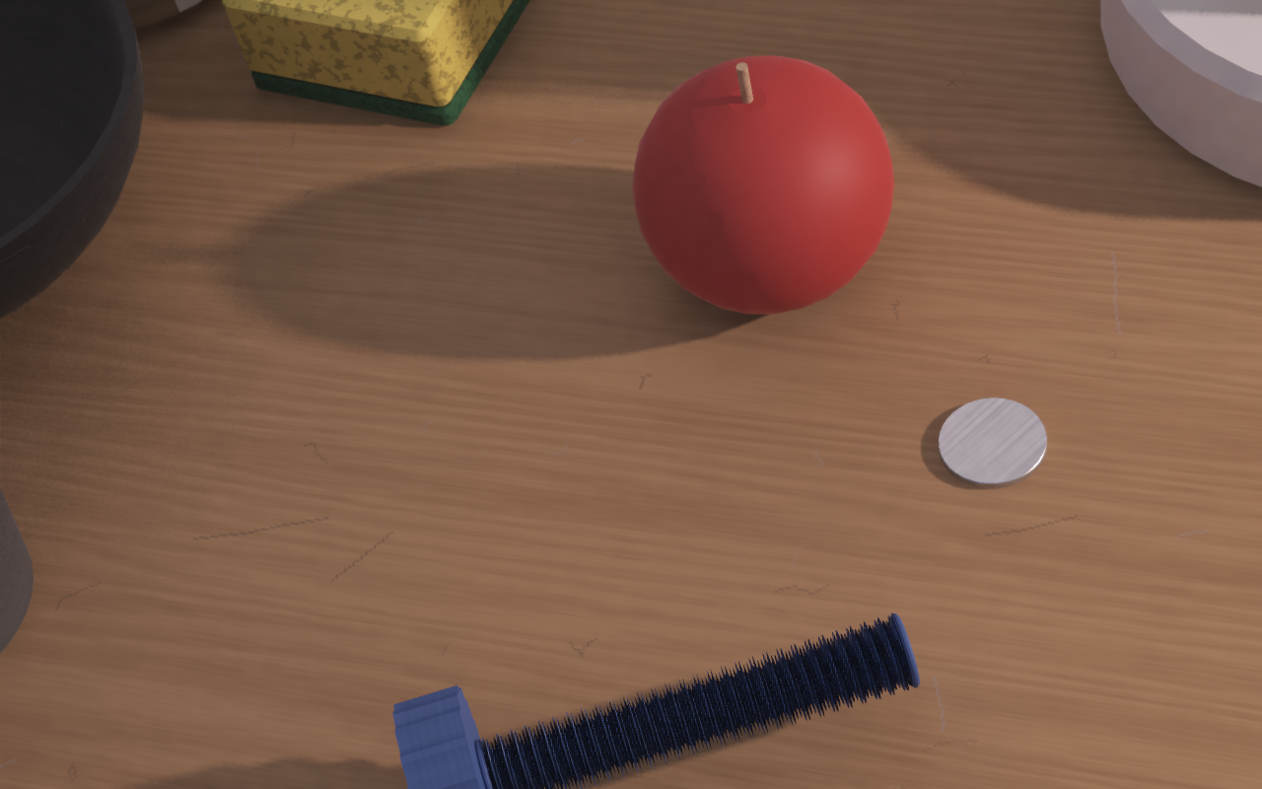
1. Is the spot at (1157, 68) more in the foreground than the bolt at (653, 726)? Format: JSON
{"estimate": false}
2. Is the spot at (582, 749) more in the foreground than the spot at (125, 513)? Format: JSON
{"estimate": true}
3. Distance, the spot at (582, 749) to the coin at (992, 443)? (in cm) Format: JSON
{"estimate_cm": 12.0}
